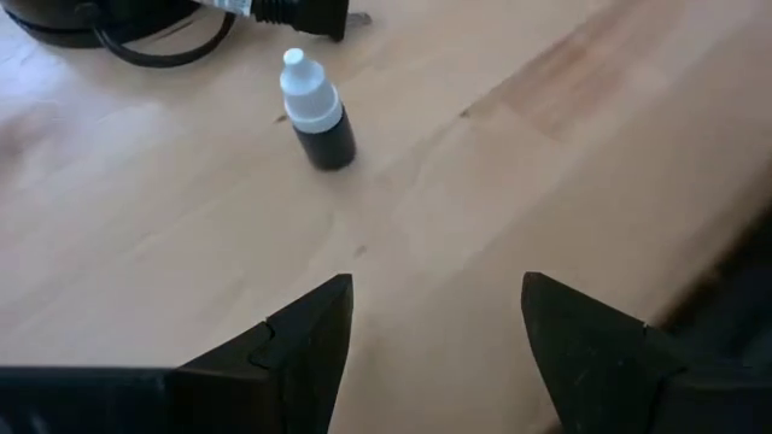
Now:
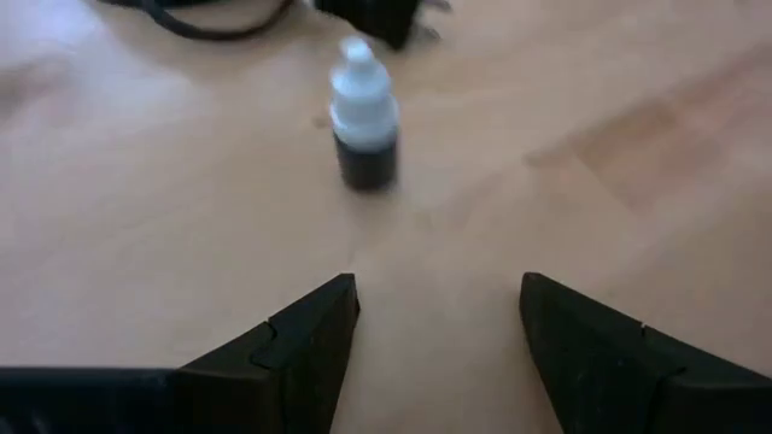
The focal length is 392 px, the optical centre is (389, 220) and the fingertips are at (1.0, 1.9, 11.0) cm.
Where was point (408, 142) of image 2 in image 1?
[358, 118]
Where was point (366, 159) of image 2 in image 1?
[324, 142]
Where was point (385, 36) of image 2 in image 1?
[325, 32]
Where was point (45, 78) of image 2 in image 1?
[31, 129]
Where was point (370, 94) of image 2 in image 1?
[313, 89]
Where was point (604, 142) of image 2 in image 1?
[526, 86]
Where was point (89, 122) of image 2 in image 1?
[82, 158]
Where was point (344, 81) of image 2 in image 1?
[289, 82]
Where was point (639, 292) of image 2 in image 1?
[571, 212]
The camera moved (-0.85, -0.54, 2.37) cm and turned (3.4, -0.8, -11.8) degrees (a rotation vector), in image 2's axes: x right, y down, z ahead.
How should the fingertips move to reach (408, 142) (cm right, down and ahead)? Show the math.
In image 1: (358, 118)
Lens distortion: small
With the camera's turn undone = (358, 118) rotated by (-3.4, 0.8, 11.8) degrees = (383, 139)
Shift in x = 383 − 408 = -25 px
Pixels from centre = 383 − 389 = -6 px
Depth = (focal length × move right − pixels from centre × move ahead) / shift = (392 × (-0.85) − (-6) × 2.37) / (-25) = (-333.2 − (-14.22)) / (-25) = -318.98 / (-25) = 12.8 cm
Right of the camera = (x − centre x) × depth / focal length = (408 − 389) × 12.8 / 392 = 0.6 cm
Down from the camera = (y − centre y) × depth / focal length = (142 − 220) × 12.8 / 392 = -2.5 cm
Offset = (right, down, depth) − fingertips = (0.6, -2.5, 12.8) − (1.0, 1.9, 11.0) = (-0.4, -4.4, 1.8) cm
Between the fingers? no
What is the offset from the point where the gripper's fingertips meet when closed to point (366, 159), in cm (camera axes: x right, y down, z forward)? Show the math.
In image 1: (324, 142)
Lens distortion: small
With the camera's turn undone = (324, 142) rotated by (-3.4, 0.8, 11.8) degrees = (345, 155)
Shift in x = 345 − 366 = -21 px
Pixels from centre = 345 − 389 = -44 px
Depth = (focal length × move right − pixels from centre × move ahead) / shift = (392 × (-0.85) − (-44) × 2.37) / (-21) = (-333.2 − (-104.28)) / (-21) = -228.92 / (-21) = 10.9 cm
Right of the camera = (x − centre x) × depth / focal length = (366 − 389) × 10.9 / 392 = -0.6 cm
Down from the camera = (y − centre y) × depth / focal length = (159 − 220) × 10.9 / 392 = -1.7 cm
Offset = (right, down, depth) − fingertips = (-0.6, -1.7, 10.9) − (1.0, 1.9, 11.0) = (-1.6, -3.6, -0.1) cm
Between the fingers? no
